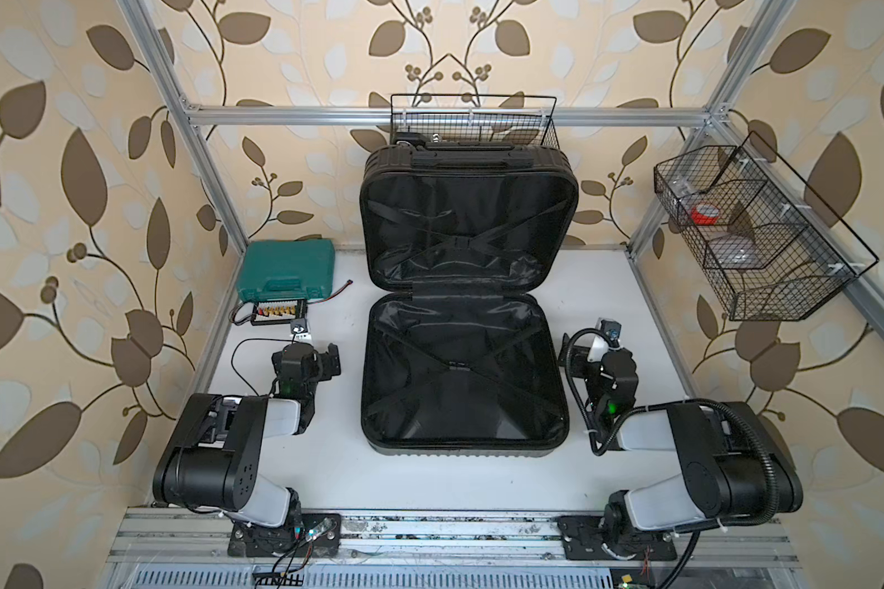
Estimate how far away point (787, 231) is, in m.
0.722
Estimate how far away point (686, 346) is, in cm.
106.9
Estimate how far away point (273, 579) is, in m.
0.733
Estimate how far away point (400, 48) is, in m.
0.846
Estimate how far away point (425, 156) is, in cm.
74.0
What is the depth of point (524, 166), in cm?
74.6
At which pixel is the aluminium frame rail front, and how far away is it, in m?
(383, 554), 0.743 m
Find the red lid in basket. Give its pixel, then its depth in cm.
(707, 214), 82.7 cm
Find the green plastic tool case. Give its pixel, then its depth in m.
(270, 270), 1.133 m
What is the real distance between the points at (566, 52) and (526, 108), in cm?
13.2
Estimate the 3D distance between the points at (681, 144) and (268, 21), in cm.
98.6
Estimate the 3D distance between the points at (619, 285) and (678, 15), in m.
0.633
